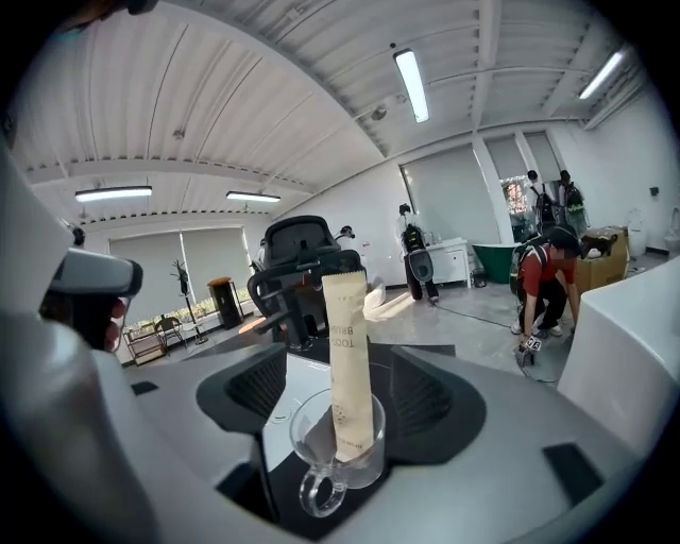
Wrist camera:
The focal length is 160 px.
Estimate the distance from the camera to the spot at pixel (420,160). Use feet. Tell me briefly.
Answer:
Close to 8.9 ft.
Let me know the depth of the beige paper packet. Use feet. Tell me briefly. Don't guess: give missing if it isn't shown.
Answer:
Depth: 0.4 ft.
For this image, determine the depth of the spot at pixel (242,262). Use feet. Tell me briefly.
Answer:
It's 14.4 ft away.
